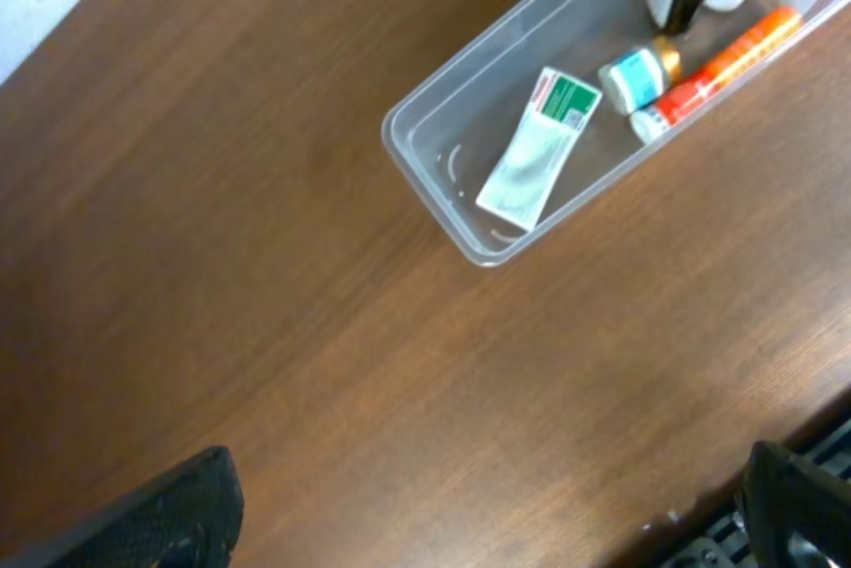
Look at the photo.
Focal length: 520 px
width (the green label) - 33 millimetres
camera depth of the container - 424 millimetres
